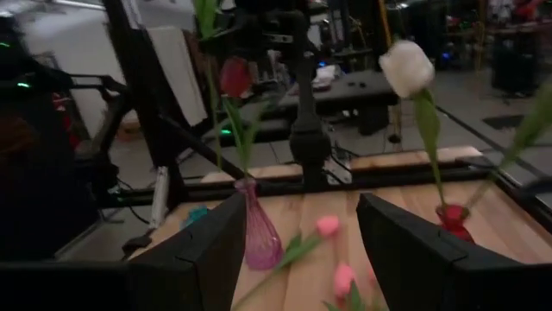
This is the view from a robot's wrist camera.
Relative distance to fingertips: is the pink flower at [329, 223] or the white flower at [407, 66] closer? The white flower
